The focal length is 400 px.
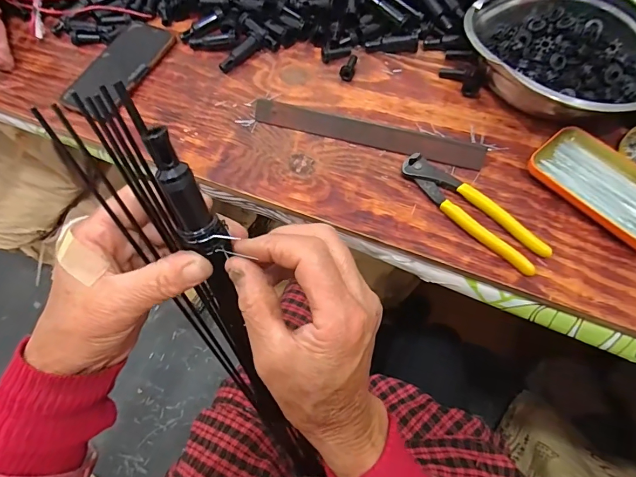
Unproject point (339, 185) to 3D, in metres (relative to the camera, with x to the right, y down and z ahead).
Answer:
(0.024, -0.059, 0.445)

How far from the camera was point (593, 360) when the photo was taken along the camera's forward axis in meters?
0.948

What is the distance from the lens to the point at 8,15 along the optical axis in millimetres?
628

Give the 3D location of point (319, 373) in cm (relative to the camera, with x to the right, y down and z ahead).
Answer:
(0.1, 7.2, 21.6)

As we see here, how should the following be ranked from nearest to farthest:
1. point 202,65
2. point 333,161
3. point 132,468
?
point 333,161 < point 202,65 < point 132,468

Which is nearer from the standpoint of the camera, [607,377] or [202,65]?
[202,65]

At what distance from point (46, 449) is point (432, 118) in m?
0.467

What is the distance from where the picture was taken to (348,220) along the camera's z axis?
1.392 feet

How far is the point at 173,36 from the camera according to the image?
1.882ft

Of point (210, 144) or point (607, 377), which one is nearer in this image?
point (210, 144)

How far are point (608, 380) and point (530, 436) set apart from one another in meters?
0.264

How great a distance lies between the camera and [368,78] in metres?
0.517

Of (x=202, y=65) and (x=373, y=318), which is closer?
(x=373, y=318)

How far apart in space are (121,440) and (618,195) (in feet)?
3.952

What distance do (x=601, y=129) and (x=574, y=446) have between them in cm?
66.9

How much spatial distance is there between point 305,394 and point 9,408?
0.175m

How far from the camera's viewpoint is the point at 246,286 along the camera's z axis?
225 millimetres

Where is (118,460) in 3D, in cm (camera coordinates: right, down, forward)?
(-51.9, 57.5, 105.1)

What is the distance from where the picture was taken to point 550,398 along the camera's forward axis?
0.979 metres

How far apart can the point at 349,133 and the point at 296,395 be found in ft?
1.086

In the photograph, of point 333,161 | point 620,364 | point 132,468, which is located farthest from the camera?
point 132,468

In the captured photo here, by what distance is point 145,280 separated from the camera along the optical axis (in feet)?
0.756

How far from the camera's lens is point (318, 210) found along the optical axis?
1.414 ft
